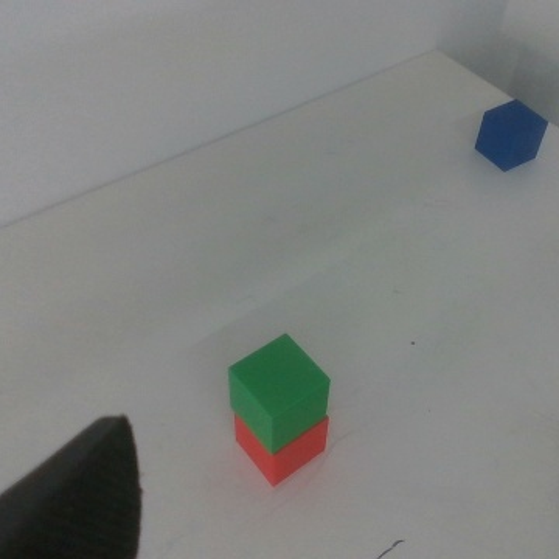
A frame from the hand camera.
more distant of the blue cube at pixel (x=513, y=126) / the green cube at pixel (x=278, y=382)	the blue cube
